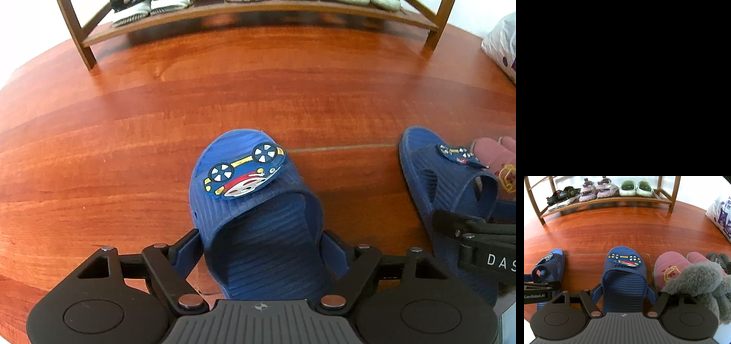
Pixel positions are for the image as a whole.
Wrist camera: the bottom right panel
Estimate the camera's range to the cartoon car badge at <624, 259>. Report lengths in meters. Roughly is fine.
roughly 0.14 meters
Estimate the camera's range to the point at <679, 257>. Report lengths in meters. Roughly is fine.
roughly 0.17 meters
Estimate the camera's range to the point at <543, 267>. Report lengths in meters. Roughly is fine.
roughly 0.16 meters
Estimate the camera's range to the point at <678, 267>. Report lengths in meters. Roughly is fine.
roughly 0.14 meters
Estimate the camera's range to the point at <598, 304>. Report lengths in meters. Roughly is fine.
roughly 0.16 meters
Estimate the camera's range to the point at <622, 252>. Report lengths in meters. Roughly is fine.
roughly 0.15 meters
